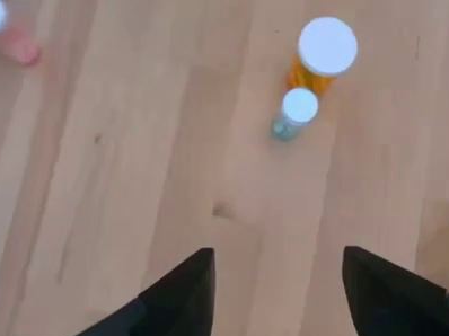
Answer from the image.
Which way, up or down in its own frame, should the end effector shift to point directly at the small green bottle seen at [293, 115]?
up
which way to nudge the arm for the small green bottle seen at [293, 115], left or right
right
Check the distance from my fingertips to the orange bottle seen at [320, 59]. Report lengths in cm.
20.9
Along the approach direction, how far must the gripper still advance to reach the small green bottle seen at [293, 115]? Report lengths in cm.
17.9
